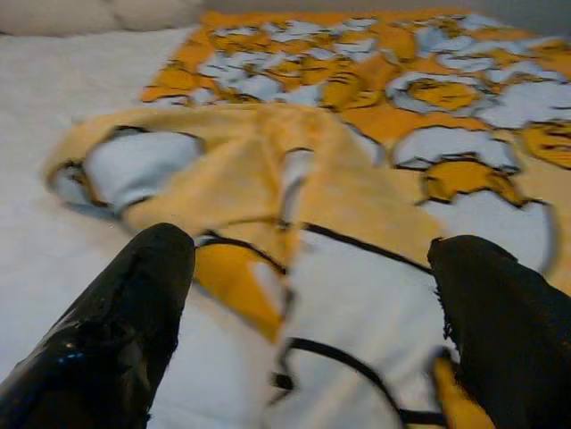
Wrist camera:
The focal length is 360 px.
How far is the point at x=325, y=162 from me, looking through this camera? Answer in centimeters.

30.6

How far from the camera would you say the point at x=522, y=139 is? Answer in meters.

0.445

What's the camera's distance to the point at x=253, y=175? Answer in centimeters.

32.4

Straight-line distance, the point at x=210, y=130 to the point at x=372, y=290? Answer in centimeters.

24.8

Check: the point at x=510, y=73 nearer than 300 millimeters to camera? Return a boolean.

false

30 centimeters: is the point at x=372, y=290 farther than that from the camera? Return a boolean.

false

